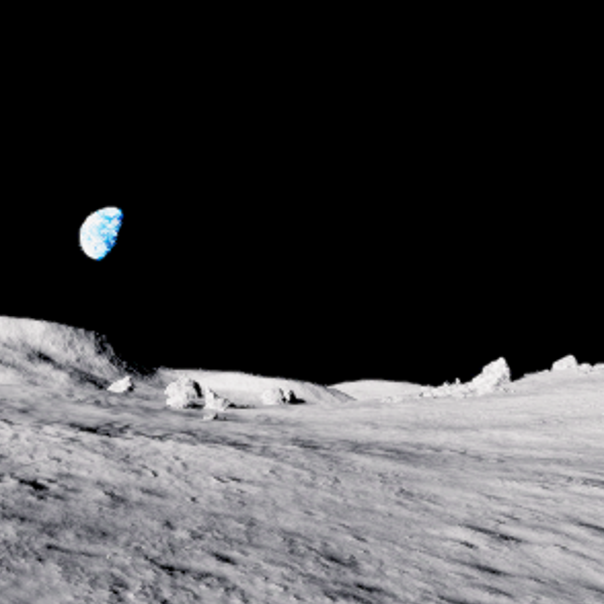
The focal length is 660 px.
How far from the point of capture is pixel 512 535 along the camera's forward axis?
14.1m

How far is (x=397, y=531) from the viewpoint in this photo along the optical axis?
44.8 feet

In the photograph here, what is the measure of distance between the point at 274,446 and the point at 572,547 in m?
16.3

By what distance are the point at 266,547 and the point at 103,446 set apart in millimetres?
13558

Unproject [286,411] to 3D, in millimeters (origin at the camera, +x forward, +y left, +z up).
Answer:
(61276, 1599, -10502)

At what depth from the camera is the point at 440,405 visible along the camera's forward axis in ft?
183

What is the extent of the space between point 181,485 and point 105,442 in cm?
913

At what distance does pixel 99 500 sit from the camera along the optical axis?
13.8 meters

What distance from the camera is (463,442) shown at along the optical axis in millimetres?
35932

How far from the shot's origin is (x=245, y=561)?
1026 cm

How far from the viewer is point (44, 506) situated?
12684 mm

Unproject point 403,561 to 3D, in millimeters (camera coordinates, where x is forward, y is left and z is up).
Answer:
(11240, -1689, -4448)

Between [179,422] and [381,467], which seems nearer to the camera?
[381,467]

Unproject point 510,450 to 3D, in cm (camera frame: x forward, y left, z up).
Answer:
(3238, -998, -733)

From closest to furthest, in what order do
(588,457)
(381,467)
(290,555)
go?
(290,555) → (381,467) → (588,457)

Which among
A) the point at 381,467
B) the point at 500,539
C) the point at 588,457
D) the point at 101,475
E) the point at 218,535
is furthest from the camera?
the point at 588,457

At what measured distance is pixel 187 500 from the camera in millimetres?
14794

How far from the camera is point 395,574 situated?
34.2 ft

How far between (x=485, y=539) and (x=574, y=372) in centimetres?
5382

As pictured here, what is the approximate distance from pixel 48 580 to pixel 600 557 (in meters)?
10.1

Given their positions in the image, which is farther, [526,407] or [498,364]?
[498,364]

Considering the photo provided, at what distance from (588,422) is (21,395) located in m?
46.5

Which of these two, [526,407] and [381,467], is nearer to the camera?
[381,467]
